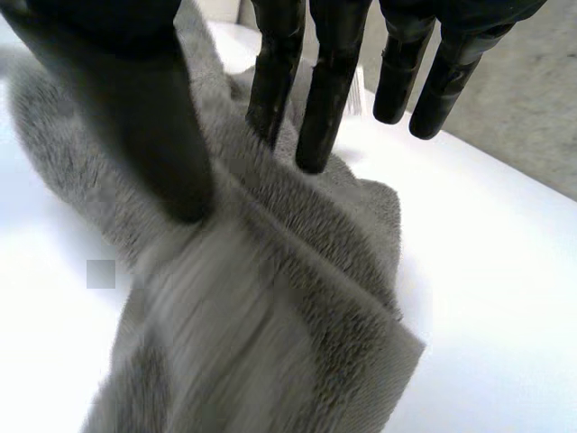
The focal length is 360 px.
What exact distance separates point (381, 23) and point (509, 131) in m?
0.300

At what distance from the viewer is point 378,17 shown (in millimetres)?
657

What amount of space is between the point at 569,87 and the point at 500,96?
85mm

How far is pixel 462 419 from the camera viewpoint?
24.4 centimetres

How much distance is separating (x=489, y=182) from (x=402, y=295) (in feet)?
0.950

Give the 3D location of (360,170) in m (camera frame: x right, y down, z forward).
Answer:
(0.094, -0.054, 0.445)

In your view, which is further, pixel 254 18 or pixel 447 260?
pixel 254 18

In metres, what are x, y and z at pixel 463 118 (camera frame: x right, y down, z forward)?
(0.305, -0.162, 0.604)

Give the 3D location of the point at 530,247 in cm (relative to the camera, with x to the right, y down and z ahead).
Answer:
(27.9, 3.9, 40.0)

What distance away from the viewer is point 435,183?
461 mm

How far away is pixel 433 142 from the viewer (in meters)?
0.566

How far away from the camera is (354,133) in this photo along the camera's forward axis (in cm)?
51.5

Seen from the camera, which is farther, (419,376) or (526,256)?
(526,256)

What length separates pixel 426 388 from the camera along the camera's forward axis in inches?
9.97

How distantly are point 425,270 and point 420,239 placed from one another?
0.145 feet

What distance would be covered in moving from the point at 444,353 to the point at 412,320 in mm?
32

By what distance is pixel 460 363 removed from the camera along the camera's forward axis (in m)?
0.269

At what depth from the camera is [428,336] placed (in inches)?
11.06

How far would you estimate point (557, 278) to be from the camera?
37.0 centimetres

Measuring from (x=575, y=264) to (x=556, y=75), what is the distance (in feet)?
0.930

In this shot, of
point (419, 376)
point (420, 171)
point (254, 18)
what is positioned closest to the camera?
point (419, 376)

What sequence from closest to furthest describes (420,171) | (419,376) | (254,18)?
1. (419,376)
2. (420,171)
3. (254,18)

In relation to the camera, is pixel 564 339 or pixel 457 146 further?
pixel 457 146
